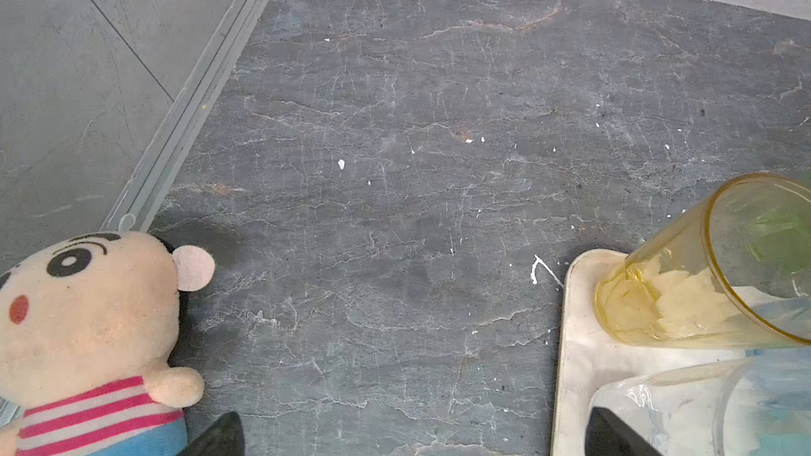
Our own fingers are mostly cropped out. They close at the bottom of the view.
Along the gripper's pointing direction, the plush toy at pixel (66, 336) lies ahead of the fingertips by 9.6 centimeters.
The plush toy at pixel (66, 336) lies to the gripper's left.
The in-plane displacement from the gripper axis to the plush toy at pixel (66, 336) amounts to 20.2 centimeters to the left and 5.2 centimeters down.
